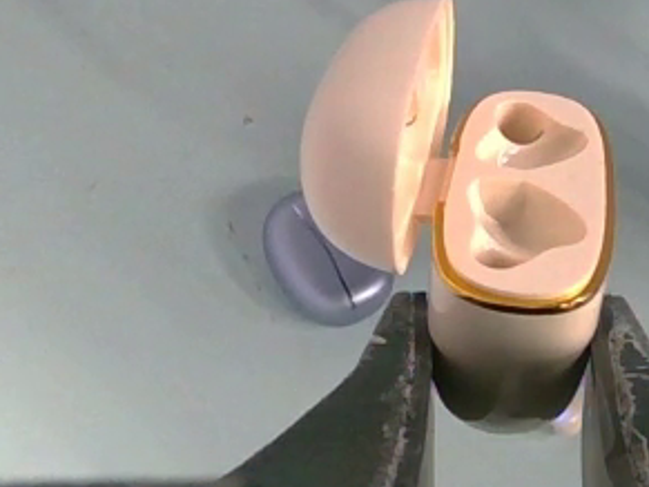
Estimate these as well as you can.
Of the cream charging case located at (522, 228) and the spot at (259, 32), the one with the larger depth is the spot at (259, 32).
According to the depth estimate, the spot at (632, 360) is 4.1 in from the camera.
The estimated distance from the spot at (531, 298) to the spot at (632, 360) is 0.5 in.
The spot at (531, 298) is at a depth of 4.2 in.
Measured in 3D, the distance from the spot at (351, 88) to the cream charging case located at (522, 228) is 1.0 in.
